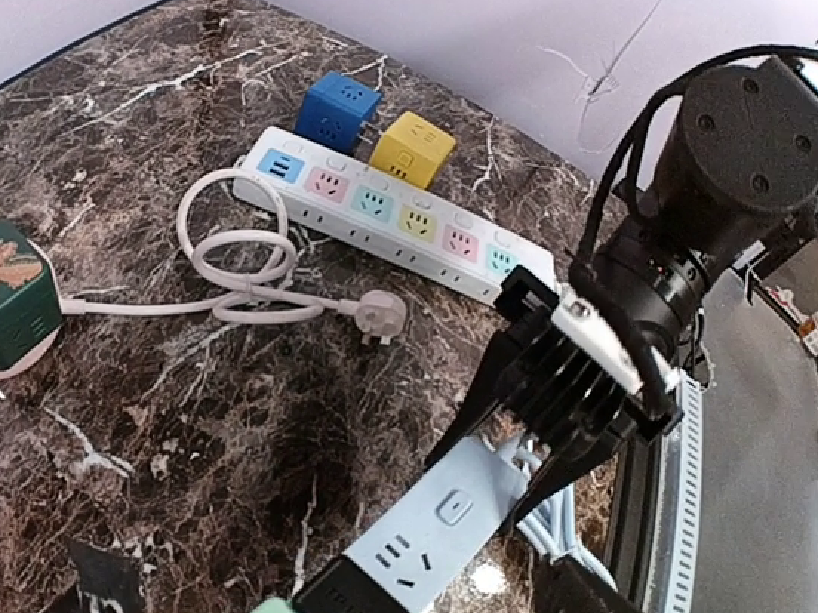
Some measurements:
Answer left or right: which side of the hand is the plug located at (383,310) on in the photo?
Right

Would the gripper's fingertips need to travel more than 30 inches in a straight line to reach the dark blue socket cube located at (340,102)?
No

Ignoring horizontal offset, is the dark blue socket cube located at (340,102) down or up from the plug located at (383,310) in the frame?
Up

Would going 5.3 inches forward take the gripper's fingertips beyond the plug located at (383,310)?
No

